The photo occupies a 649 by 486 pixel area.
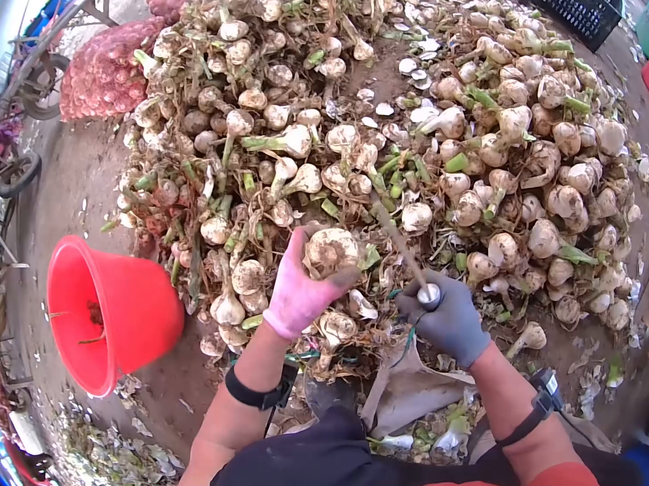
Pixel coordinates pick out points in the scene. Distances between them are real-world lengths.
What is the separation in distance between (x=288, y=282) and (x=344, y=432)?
24.7cm

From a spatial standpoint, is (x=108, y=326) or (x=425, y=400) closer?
(x=108, y=326)

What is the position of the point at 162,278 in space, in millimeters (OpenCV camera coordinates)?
(-357, 80, 522)

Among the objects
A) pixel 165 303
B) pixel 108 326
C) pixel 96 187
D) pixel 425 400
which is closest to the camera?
pixel 108 326

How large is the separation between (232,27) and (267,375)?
0.56m

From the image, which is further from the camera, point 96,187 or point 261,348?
point 96,187

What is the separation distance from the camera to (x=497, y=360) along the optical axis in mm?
242

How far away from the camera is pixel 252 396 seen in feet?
0.88

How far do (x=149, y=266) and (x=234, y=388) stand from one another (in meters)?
0.39

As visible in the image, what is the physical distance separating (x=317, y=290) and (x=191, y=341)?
471mm

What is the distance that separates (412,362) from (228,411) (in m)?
0.28

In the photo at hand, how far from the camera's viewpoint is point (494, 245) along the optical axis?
37.5cm

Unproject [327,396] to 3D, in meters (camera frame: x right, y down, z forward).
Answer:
(0.004, 0.281, 0.442)

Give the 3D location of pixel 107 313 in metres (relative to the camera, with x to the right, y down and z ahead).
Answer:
(-0.330, 0.111, 0.306)

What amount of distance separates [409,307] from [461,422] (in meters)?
0.31

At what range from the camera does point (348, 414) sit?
14.99 inches

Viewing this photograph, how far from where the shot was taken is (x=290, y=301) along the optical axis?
283 mm

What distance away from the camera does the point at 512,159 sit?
37.1 cm

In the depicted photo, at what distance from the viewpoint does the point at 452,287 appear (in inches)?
11.09

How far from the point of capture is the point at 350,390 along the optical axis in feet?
1.46

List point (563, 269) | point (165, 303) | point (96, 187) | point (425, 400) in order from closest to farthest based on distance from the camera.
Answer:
1. point (563, 269)
2. point (425, 400)
3. point (165, 303)
4. point (96, 187)

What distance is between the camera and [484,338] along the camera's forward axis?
260 millimetres

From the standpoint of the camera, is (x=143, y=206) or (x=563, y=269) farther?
(x=143, y=206)
